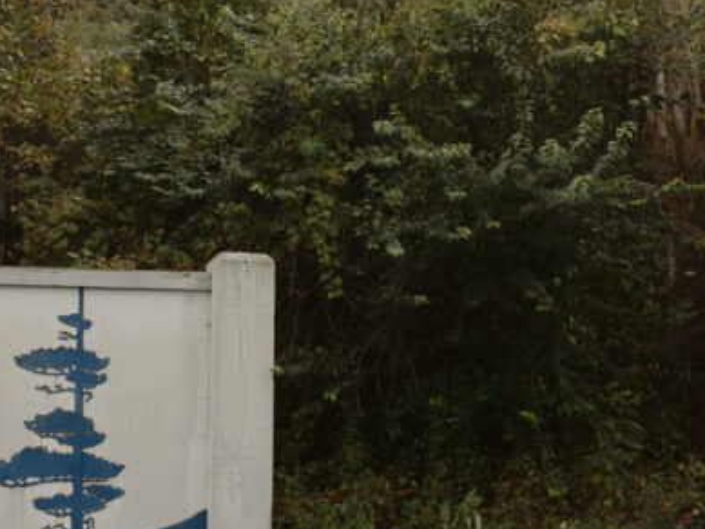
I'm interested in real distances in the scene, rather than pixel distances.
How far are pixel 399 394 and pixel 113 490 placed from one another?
6.18 metres

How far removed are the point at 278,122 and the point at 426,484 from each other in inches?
133

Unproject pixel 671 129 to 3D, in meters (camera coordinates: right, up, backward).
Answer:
(2.86, 1.21, -12.59)

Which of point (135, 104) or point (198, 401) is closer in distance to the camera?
point (198, 401)

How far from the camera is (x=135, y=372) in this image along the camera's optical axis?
6.13 m

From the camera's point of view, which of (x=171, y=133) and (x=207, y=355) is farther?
(x=171, y=133)

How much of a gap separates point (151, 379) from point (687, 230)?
7.04 m

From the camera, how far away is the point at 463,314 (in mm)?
11694

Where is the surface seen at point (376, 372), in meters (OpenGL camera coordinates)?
(0.20, -0.96, -11.89)

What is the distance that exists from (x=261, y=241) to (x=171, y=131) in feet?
5.34

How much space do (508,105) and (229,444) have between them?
5923 mm

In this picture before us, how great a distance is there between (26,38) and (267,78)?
116 inches

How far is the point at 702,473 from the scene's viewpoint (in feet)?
38.5

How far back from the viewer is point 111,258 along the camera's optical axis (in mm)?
12430

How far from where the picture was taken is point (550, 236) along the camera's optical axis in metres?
11.0

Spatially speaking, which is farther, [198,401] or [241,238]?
[241,238]

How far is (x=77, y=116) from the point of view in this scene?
13188mm

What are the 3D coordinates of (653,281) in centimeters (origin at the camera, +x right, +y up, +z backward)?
(266, -17, -1226)

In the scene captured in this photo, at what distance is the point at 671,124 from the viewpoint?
1260 centimetres

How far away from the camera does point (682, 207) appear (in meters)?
12.2

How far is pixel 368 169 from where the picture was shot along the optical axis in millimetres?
11224
